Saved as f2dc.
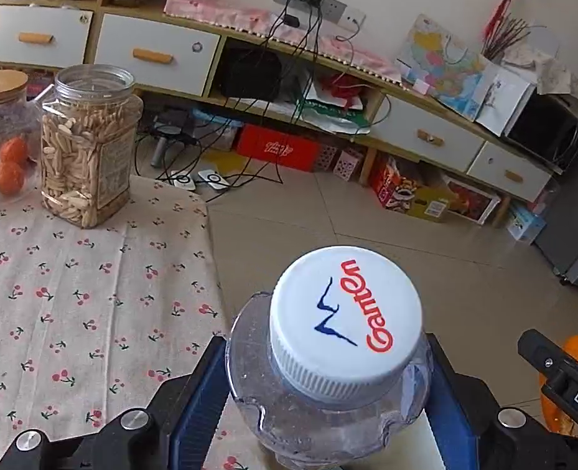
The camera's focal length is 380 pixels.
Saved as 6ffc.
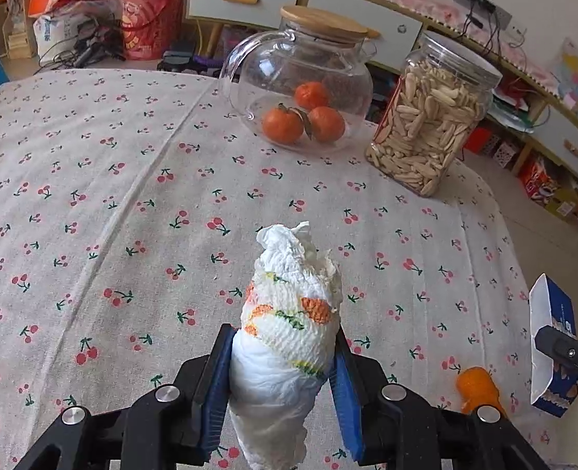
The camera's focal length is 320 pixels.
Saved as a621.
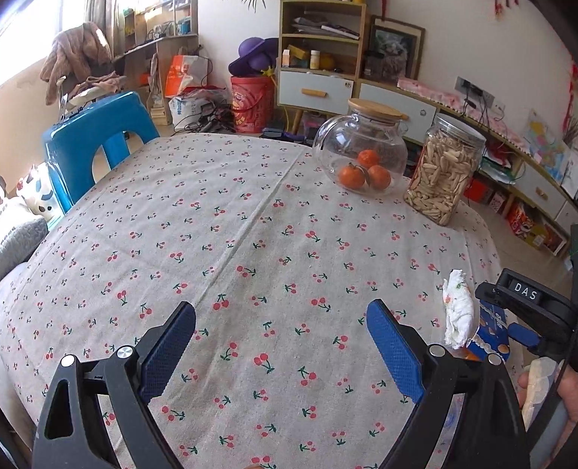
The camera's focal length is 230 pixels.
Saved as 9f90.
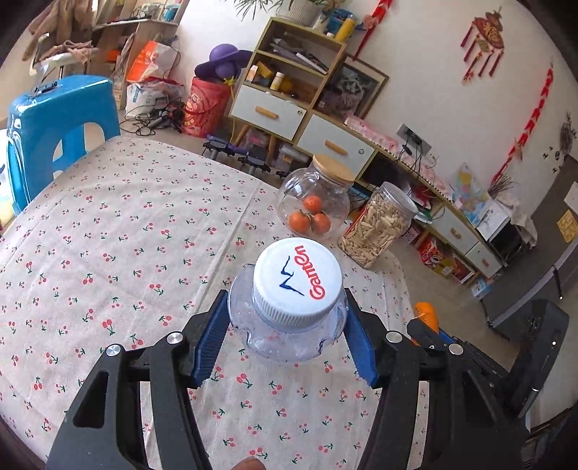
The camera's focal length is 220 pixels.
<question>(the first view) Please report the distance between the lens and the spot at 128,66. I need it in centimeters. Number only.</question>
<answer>99.4</answer>
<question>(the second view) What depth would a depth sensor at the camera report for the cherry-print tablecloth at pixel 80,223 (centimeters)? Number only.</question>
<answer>20.3</answer>
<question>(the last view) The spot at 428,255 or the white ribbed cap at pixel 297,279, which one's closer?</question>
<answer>white ribbed cap at pixel 297,279</answer>
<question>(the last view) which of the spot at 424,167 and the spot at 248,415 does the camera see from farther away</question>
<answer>spot at 424,167</answer>
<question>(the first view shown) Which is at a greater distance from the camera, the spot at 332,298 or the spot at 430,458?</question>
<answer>spot at 430,458</answer>
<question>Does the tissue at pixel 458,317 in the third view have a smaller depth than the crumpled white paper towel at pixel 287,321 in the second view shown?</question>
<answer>No.</answer>
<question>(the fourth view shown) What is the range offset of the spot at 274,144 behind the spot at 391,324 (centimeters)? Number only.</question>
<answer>79.9</answer>
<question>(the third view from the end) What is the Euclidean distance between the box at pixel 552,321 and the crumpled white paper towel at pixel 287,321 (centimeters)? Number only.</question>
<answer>20.7</answer>
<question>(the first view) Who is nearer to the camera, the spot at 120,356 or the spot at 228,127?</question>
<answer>spot at 120,356</answer>
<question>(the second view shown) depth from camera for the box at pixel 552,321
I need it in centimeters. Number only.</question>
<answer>16.5</answer>
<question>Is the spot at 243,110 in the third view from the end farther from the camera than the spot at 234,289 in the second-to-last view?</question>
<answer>Yes.</answer>
